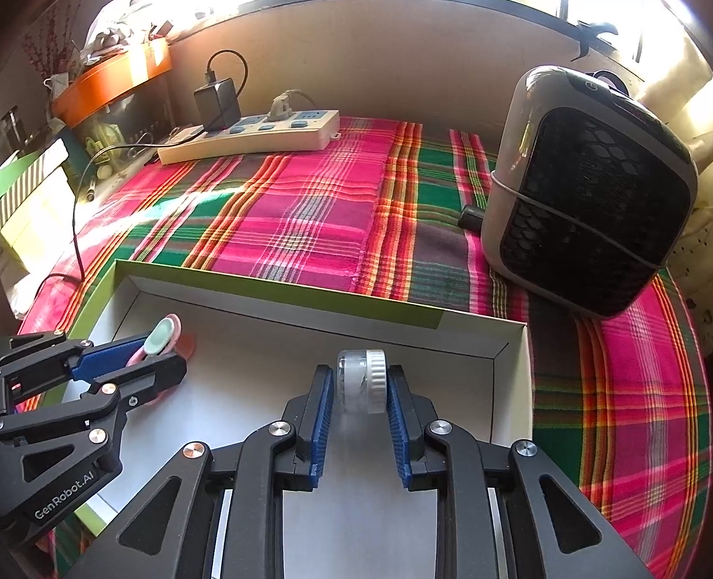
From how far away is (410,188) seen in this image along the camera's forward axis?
0.747 ft

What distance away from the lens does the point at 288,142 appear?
0.271m

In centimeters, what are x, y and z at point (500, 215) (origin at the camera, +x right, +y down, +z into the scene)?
(7.6, -3.9, 13.3)

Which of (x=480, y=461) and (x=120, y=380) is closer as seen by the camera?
(x=480, y=461)

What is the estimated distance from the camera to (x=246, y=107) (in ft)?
1.312

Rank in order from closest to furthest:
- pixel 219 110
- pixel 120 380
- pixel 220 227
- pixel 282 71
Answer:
pixel 120 380, pixel 220 227, pixel 219 110, pixel 282 71

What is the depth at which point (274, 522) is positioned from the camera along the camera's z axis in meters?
0.046

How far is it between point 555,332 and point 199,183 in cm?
34.1

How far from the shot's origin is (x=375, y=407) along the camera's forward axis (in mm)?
104

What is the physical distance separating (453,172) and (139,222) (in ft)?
1.047

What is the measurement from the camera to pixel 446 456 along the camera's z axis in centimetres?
6.6

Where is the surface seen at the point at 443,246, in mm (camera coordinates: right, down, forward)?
(57, -29, 182)

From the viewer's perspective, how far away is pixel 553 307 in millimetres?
150

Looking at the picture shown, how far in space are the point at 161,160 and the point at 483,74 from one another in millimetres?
463

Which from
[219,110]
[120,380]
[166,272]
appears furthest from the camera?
[219,110]

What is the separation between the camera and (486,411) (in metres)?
0.115

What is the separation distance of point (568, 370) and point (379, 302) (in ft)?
0.391

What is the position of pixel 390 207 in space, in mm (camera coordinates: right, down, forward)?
(26, -63, 210)

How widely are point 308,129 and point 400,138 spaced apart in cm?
10.7

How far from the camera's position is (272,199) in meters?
0.221

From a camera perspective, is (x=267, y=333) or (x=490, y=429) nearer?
(x=490, y=429)

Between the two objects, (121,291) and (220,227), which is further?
(220,227)

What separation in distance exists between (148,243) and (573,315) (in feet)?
1.106
